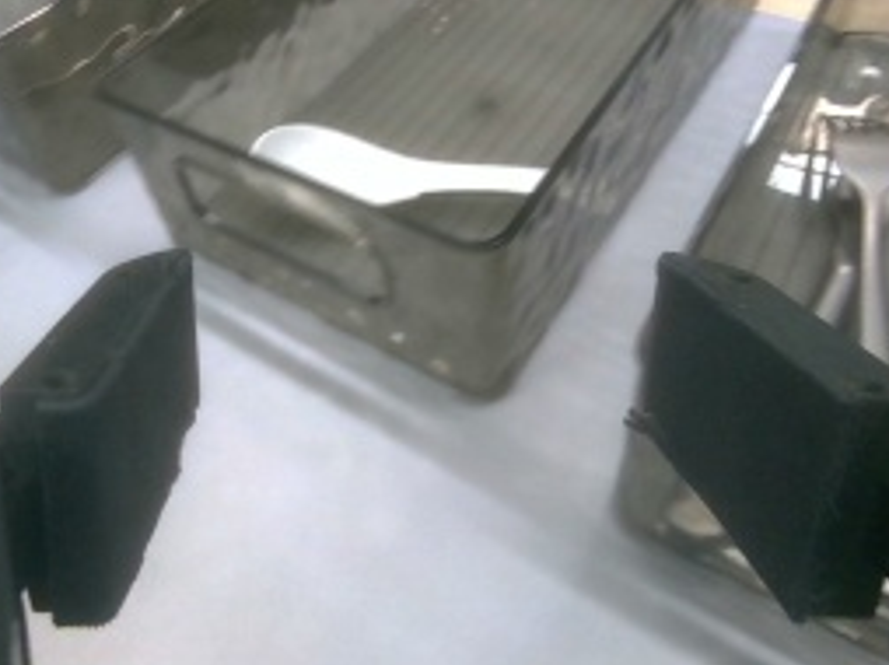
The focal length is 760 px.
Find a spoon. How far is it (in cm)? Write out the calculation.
Pixel: (383, 169)
Edges: (254, 147), (487, 192)
Size in the image = sqrt((487 - 254)**2 + (192 - 147)**2) = 237 px
Actual size ~ 9.1 cm
Depth = focal length * actual size / size in the image = 760 * 9.1 / 237 = 29.2 cm
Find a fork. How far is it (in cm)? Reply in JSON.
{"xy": [869, 243], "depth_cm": 25.4}
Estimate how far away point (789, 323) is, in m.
0.078
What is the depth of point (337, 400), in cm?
24.9
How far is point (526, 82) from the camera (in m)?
0.339
